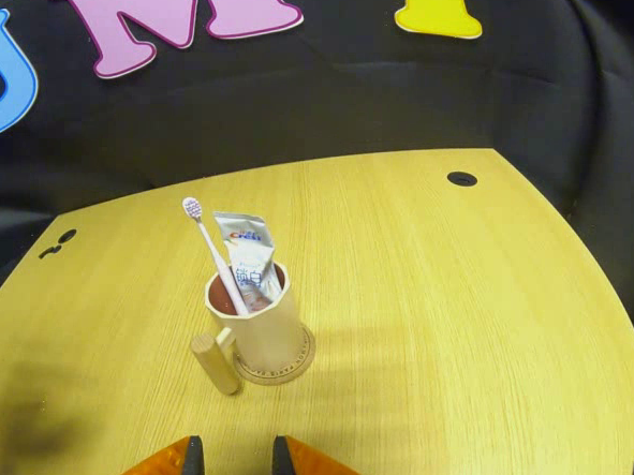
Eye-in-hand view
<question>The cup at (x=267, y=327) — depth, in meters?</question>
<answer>It's roughly 0.270 meters from the lens.</answer>
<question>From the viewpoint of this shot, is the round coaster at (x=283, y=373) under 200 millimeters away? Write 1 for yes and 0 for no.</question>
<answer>0</answer>
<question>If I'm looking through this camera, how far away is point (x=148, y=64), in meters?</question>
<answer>It's roughly 0.487 meters from the lens.</answer>
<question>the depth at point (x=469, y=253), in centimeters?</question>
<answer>That's 42.1 centimeters.</answer>
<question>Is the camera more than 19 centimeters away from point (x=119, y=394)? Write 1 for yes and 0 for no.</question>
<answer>1</answer>
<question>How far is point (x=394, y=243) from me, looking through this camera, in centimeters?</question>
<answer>46.1 centimeters or so.</answer>
